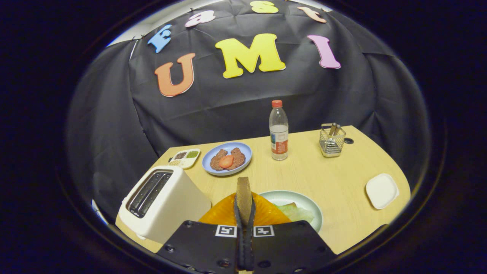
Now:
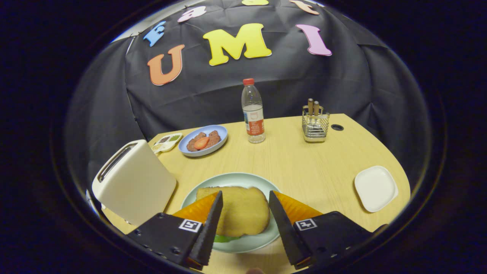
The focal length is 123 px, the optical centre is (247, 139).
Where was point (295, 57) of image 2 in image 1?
[307, 71]
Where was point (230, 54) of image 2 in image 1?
[245, 66]
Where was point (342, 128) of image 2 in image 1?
[352, 141]
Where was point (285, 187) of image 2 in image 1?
[314, 199]
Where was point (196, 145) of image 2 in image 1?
[222, 163]
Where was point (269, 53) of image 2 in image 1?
[283, 67]
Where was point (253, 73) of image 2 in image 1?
[268, 88]
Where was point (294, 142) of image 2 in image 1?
[314, 158]
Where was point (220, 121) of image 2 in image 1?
[237, 137]
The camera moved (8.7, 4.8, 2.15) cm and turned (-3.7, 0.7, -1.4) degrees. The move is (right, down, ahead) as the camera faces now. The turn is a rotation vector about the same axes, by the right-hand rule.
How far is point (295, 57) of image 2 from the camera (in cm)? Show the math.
Same point in image 1: (307, 71)
Lens distortion: too large to triangulate
Depth ~ 49.7 cm
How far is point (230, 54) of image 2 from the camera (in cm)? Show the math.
Same point in image 1: (245, 66)
Lens distortion: too large to triangulate
Depth ~ 52.6 cm
